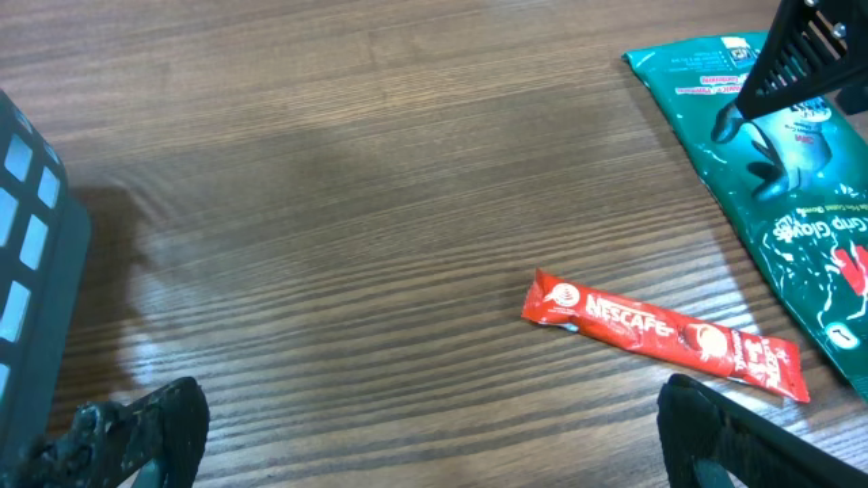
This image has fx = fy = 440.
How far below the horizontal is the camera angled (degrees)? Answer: 61 deg
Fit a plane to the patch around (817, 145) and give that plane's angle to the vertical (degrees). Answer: 84 deg
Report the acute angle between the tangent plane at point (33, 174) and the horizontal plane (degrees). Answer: 85 deg
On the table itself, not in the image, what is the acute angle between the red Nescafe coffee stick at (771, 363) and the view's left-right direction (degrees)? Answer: 17 deg
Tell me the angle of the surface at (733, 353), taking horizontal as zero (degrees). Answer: 5 deg
